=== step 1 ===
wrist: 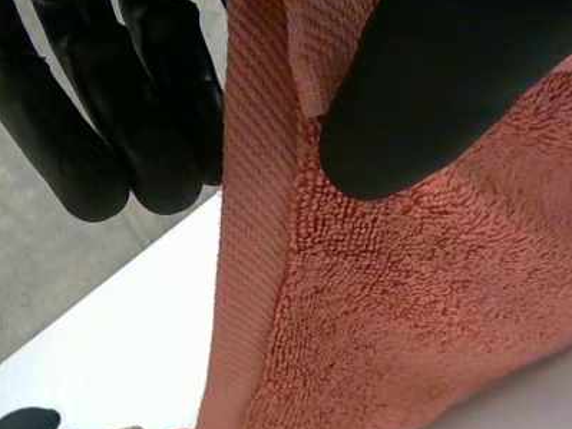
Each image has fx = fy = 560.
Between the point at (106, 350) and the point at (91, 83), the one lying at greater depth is the point at (106, 350).
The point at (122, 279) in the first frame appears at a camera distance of 26.0 inches.
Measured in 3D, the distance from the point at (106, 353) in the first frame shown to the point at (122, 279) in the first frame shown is 5.5 inches.
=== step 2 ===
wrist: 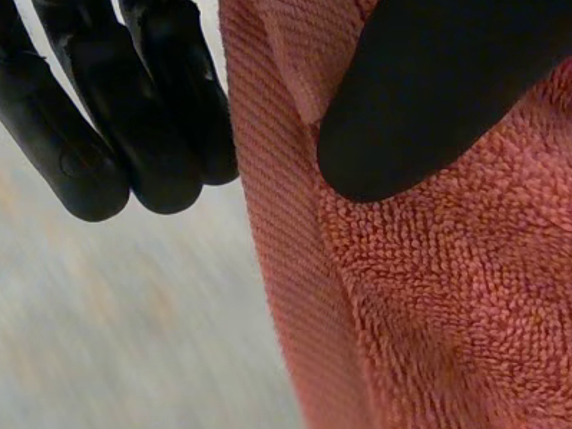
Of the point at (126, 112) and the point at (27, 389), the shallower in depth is the point at (126, 112).
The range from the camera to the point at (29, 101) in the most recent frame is 4.5 inches.
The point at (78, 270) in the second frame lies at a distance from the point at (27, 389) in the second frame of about 4.9 inches.
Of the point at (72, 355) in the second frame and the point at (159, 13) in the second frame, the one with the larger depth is the point at (72, 355) in the second frame.
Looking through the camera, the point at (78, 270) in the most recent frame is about 21.6 inches away.
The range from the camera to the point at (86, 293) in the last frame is 21.5 inches.
